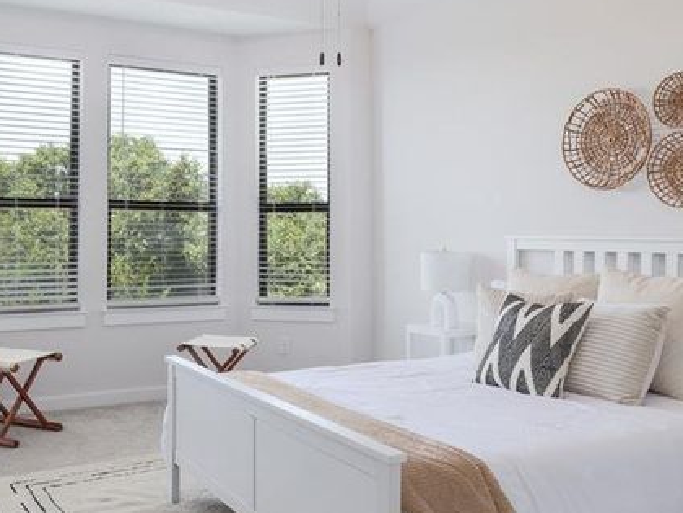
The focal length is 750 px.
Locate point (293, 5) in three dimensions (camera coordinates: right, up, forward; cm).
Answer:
(-34, 172, 512)

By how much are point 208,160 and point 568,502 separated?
400 centimetres

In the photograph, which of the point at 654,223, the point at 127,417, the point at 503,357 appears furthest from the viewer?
the point at 127,417

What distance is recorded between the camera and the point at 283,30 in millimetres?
5492

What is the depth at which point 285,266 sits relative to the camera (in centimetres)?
561

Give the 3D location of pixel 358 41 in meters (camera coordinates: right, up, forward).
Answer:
(0.11, 1.57, 5.52)

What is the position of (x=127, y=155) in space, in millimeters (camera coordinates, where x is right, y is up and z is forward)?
(-1537, 722, 5240)

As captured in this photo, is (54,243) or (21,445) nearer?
(21,445)

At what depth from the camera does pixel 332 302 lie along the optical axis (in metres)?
5.52

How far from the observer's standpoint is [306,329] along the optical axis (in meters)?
5.53

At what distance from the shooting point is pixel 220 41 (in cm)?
557

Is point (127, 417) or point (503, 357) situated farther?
point (127, 417)

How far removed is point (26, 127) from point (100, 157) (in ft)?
1.69

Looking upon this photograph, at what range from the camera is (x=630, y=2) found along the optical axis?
3845 mm

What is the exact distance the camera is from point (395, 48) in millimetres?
5351

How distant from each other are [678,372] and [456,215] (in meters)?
2.01

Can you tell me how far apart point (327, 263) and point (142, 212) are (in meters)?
1.40

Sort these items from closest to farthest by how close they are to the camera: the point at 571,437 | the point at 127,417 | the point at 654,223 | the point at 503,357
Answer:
the point at 571,437
the point at 503,357
the point at 654,223
the point at 127,417

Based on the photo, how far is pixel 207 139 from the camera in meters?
5.58

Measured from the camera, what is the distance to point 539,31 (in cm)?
430

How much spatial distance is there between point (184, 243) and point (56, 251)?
0.94 metres

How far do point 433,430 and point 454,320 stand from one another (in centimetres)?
222
